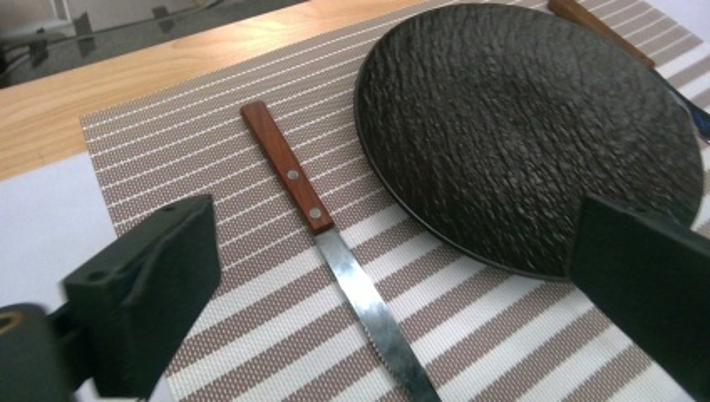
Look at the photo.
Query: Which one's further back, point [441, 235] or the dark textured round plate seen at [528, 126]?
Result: dark textured round plate seen at [528, 126]
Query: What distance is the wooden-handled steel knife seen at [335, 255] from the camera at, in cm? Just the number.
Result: 19.1
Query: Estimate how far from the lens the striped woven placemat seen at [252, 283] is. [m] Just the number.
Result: 0.183
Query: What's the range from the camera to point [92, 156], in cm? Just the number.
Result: 21.3
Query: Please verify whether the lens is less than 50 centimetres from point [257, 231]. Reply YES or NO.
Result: YES
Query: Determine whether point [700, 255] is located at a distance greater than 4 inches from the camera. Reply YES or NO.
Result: NO
